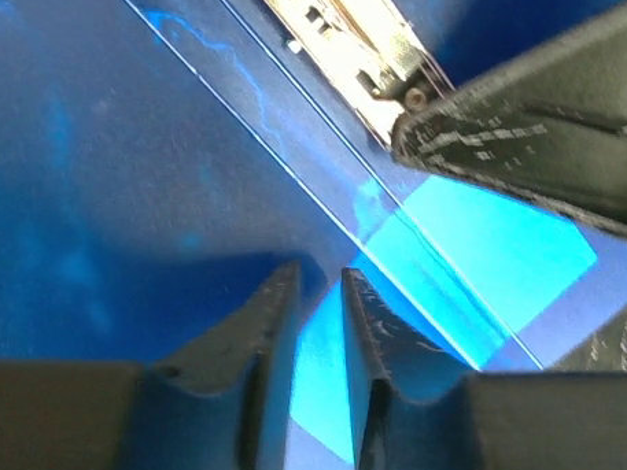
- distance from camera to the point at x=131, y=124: 14 centimeters
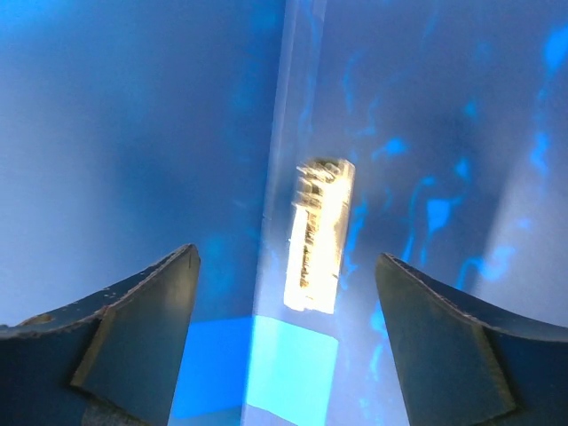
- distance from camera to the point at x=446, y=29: 20 centimeters
